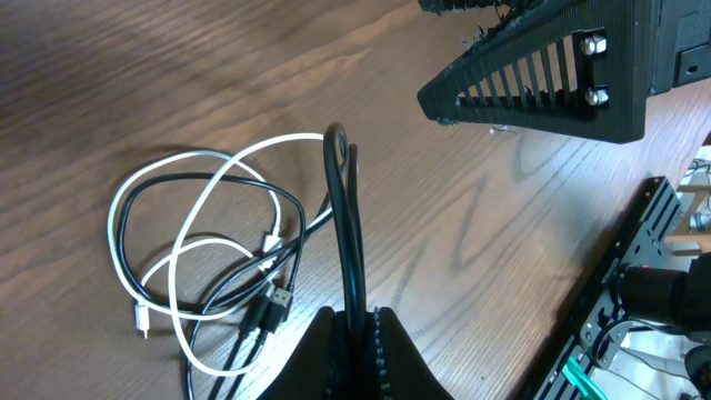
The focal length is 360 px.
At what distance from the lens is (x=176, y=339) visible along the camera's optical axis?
0.865 ft

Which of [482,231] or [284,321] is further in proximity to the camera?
[482,231]

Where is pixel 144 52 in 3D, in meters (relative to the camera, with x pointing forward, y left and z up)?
(0.269, 0.160, 0.111)

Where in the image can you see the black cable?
(352, 222)

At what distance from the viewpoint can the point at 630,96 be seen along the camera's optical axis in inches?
4.62

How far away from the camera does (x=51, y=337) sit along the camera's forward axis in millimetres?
233

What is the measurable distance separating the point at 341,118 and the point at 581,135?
228 millimetres

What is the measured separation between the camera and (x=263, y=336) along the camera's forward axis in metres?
0.283

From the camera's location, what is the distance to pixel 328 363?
0.066m

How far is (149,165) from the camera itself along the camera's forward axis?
10.41 inches

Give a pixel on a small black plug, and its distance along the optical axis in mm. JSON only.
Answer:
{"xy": [278, 300], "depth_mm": 290}

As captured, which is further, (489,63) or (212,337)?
(212,337)

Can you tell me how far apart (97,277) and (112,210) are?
47 mm

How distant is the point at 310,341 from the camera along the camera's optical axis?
2.88 inches

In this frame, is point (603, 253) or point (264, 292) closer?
point (264, 292)

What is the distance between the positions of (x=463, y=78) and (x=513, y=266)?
33.3 cm

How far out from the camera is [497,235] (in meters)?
0.406

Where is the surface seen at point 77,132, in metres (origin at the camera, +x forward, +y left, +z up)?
(0.248, 0.195, 0.047)

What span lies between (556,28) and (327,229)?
0.789 ft

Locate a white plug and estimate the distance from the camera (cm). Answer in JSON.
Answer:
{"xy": [141, 322], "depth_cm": 25.3}
